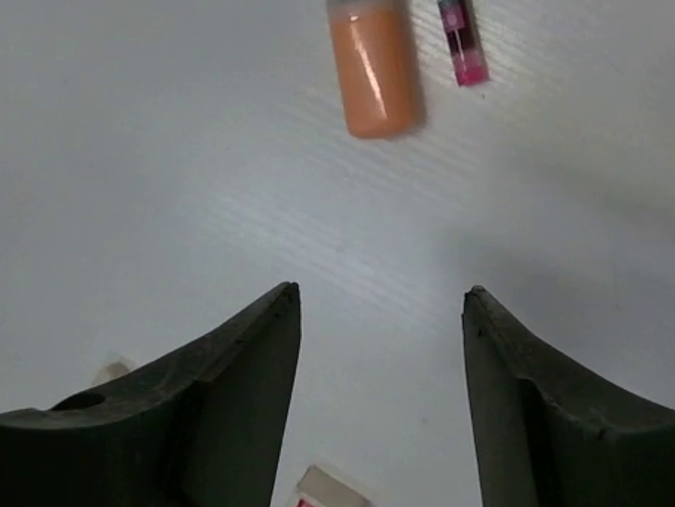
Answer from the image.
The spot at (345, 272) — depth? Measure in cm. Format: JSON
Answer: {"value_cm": 24.1}
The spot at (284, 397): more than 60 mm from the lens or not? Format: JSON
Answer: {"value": true}
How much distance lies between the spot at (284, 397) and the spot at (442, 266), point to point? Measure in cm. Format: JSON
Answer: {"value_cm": 10.5}
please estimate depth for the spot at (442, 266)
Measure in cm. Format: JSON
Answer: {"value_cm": 22.3}
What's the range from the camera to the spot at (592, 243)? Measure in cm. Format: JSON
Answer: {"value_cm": 19.7}
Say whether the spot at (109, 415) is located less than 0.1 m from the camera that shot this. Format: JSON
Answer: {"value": true}
